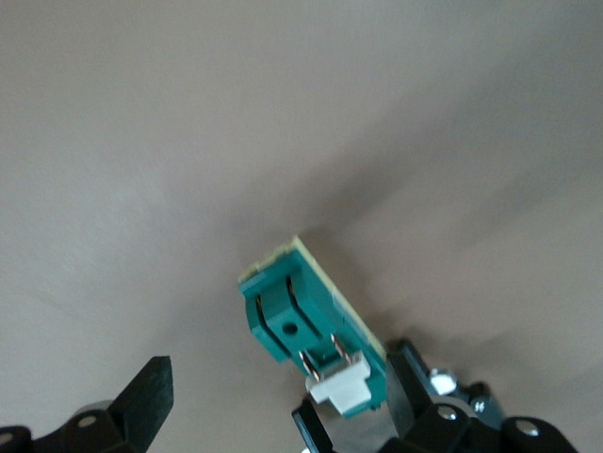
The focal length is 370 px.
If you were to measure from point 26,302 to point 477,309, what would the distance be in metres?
0.313

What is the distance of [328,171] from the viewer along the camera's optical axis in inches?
8.44

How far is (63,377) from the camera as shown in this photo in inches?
10.99

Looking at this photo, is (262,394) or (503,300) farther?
(262,394)

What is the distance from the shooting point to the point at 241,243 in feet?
0.763

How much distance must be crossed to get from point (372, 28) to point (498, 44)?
66mm

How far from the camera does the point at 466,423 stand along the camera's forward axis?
0.100m

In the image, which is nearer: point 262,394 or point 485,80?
point 485,80

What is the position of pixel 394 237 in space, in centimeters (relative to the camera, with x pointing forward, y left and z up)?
(22.6, -5.6, -0.6)

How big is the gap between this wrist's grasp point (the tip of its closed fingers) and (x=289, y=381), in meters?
0.118

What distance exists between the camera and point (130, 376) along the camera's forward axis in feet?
0.902

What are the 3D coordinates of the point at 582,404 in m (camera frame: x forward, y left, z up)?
(0.262, -0.202, -0.127)

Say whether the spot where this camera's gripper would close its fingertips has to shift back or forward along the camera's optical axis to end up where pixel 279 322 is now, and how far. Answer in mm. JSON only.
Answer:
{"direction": "forward", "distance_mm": 33}

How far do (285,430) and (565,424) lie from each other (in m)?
0.210

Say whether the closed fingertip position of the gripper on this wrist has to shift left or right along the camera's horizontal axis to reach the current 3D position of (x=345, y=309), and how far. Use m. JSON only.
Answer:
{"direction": "right", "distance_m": 0.037}

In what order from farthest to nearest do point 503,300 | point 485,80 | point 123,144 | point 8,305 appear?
point 8,305, point 503,300, point 123,144, point 485,80

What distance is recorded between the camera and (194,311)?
0.252 m

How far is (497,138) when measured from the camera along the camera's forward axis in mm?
203

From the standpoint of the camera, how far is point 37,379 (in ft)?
0.923

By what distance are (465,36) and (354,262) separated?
0.140 m

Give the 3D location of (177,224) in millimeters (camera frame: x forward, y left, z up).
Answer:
(231, 80, 2)

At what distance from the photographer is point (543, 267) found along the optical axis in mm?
228

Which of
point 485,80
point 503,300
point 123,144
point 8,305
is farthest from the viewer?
point 8,305

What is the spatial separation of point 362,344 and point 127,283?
16.1cm

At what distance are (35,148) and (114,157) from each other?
4.9cm

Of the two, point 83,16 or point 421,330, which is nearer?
point 83,16

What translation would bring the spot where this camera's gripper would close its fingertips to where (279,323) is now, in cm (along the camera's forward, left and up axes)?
(3.3, 0.2, 0.8)
